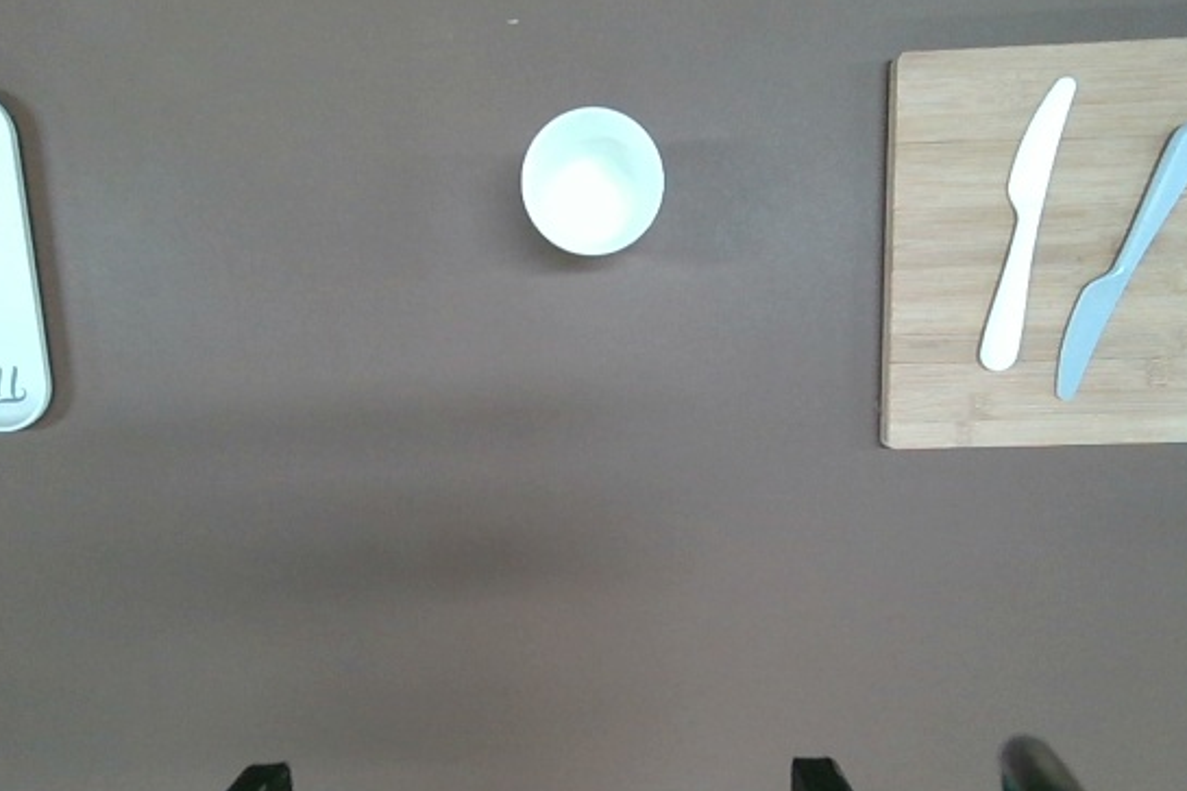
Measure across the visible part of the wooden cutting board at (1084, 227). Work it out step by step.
Physical span ~ 23.7 cm
Edge pixels: (1084, 44), (1084, 443)
Apparent span = 443 - 44 = 399 px
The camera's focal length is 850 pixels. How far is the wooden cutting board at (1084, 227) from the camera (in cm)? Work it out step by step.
Distance = focal length * physical span / apparent span = 850 * 23.7 / 399 = 50.5 cm
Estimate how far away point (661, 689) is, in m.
0.59
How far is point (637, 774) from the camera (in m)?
0.60
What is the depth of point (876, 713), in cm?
58.5
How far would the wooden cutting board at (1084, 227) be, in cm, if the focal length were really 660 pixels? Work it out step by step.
Distance = focal length * physical span / apparent span = 660 * 23.7 / 399 = 39.2 cm
